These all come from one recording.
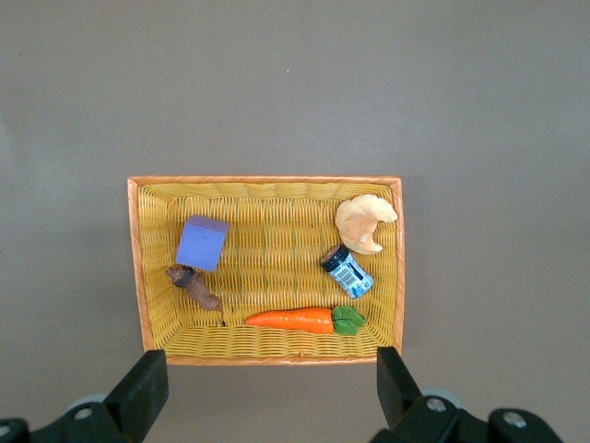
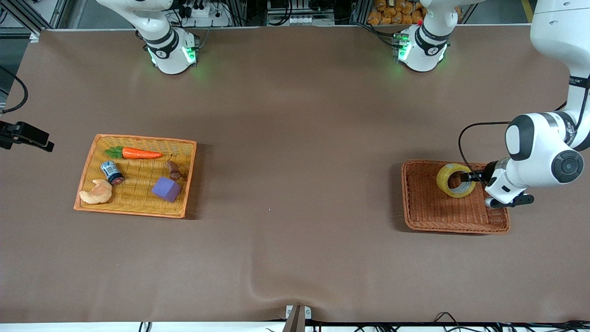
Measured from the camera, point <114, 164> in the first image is 57cm away.
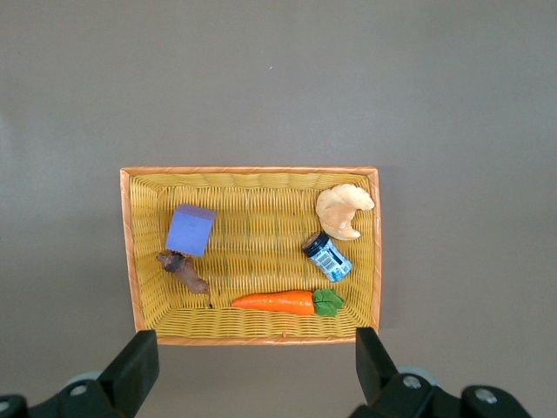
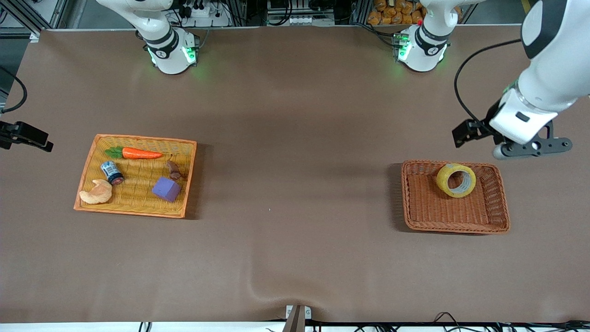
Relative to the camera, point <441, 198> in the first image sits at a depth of 58cm.
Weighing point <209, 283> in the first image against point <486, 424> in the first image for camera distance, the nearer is point <486, 424> in the first image.
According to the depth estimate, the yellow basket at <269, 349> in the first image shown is 56cm from the camera.
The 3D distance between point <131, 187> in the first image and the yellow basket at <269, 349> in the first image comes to 31cm.
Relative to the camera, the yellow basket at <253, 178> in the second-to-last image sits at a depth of 53cm.
